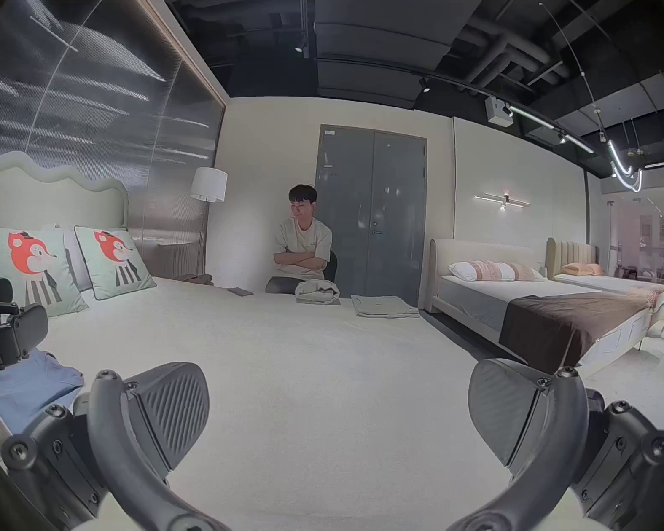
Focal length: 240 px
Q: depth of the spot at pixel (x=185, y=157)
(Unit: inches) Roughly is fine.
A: Depth: 82 in.
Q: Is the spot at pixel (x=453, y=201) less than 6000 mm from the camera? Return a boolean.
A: true
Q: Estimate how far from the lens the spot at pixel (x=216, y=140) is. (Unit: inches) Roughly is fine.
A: The camera is 105 in from the spot at pixel (x=216, y=140).
